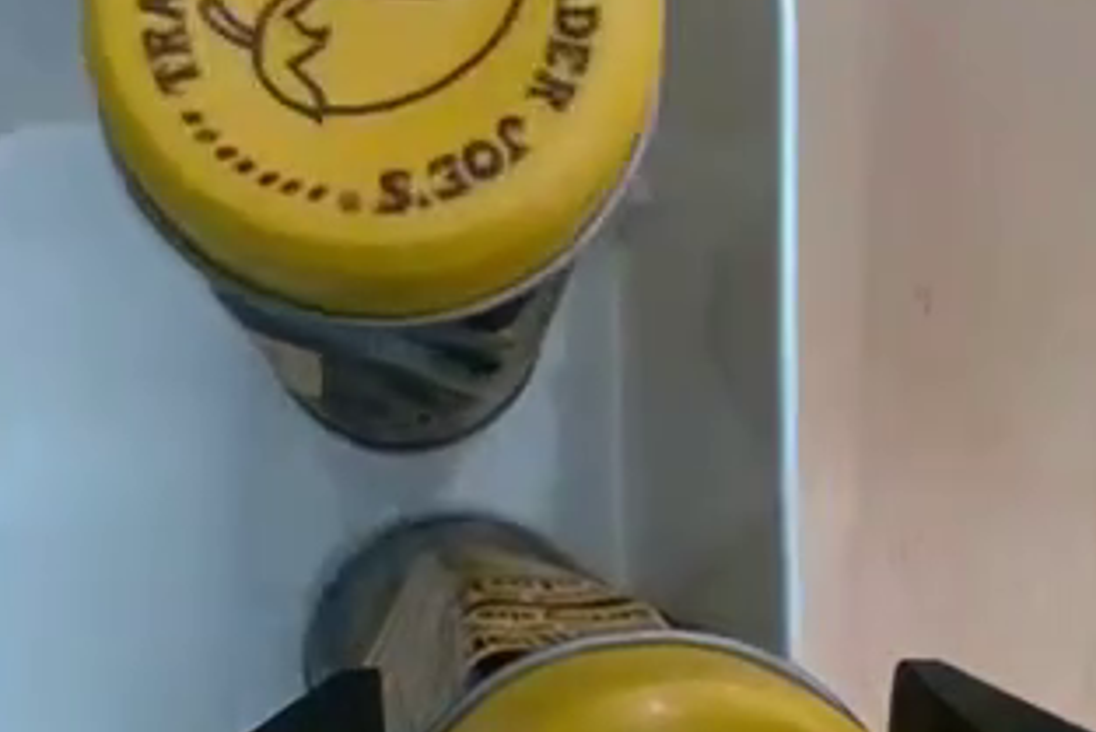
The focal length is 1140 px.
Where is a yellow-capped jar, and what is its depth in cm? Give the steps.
Position in the image: (372, 71)
Edge pixels: (127, 178), (625, 178)
Span in pixels = 625 - 127 = 498 px
Real span ~ 3.9 cm
Depth = focal length * real span / span in pixels = 1140 * 3.9 / 498 = 8.9 cm
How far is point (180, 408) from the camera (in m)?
0.194
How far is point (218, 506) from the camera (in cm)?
19.4
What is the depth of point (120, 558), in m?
0.193
